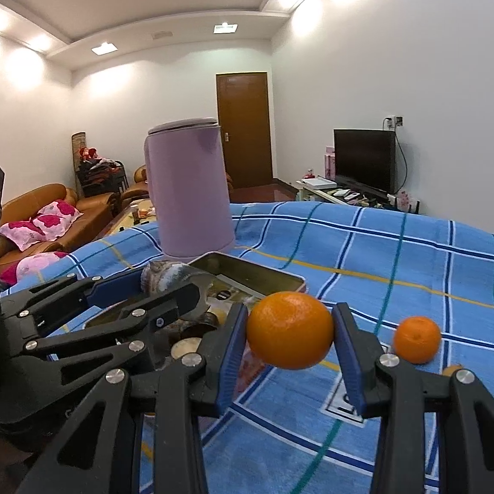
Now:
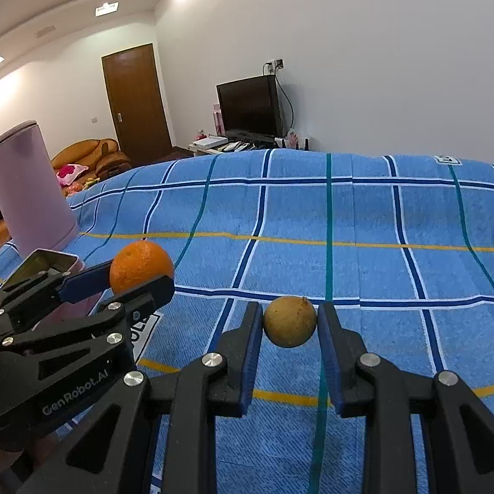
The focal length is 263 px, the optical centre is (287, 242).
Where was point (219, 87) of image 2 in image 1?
[336, 132]
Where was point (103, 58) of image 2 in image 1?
[218, 76]
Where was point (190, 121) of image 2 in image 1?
[298, 158]
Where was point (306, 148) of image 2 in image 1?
[419, 210]
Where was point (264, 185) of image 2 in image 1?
[450, 252]
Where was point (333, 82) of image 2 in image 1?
[449, 150]
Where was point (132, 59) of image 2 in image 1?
[245, 84]
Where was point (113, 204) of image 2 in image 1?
[292, 230]
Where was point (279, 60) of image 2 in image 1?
[399, 118]
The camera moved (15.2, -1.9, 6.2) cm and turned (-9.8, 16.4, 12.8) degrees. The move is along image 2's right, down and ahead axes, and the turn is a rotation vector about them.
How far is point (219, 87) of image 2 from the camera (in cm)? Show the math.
Match in image 1: (336, 132)
Lens distortion: too large to triangulate
Depth by eye ≈ 190.1 cm
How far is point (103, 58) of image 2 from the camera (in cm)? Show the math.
Match in image 1: (218, 76)
Lens distortion: too large to triangulate
Depth by eye ≈ 255.6 cm
